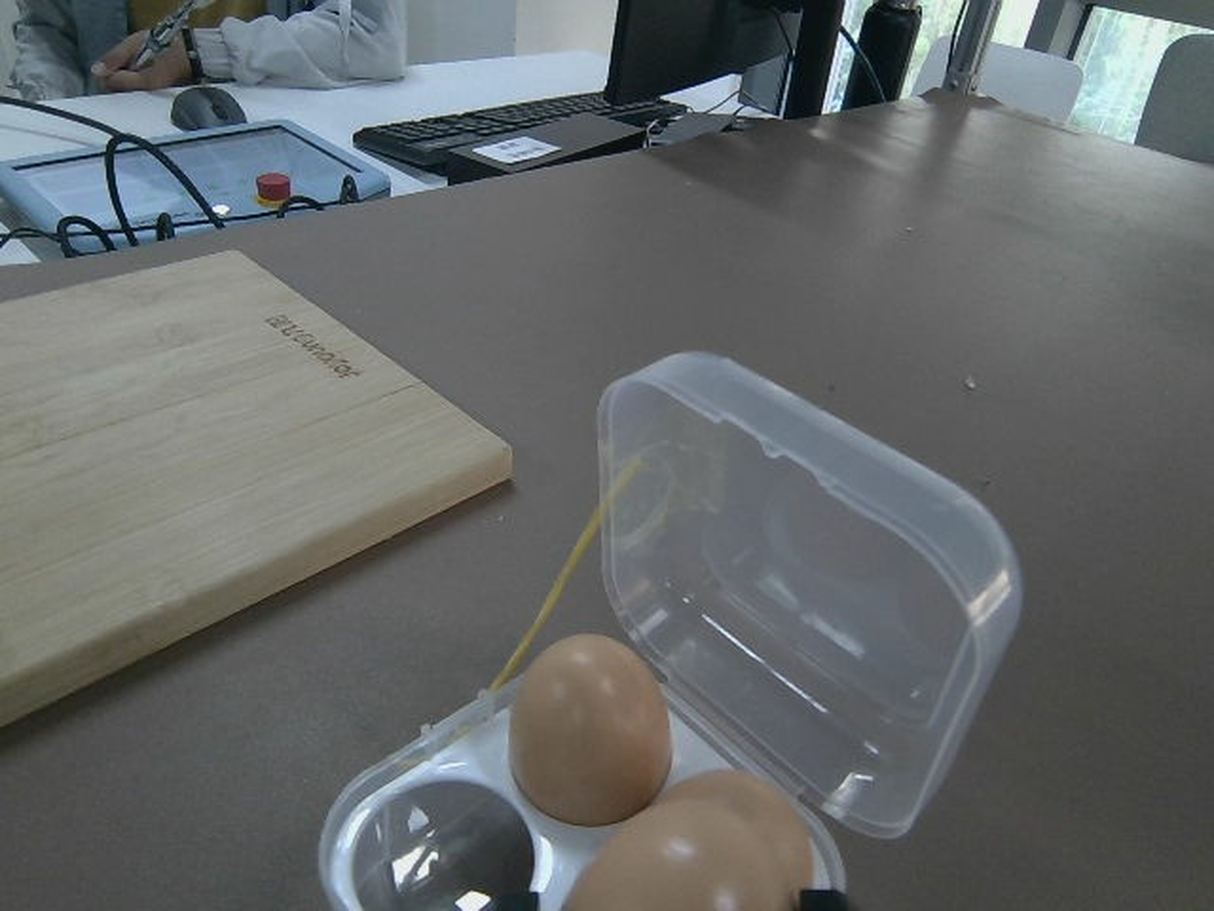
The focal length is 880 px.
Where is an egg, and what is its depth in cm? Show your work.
Position in the image: (588, 716)
Endpoints: (589, 634), (589, 824)
Apparent size = 824 - 634 = 190 px
Actual size ≈ 4.6 cm
Depth = focal length * actual size / apparent size = 880 * 4.6 / 190 = 21.3 cm
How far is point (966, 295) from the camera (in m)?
0.60
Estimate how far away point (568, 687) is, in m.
0.22
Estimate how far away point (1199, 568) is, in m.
0.38
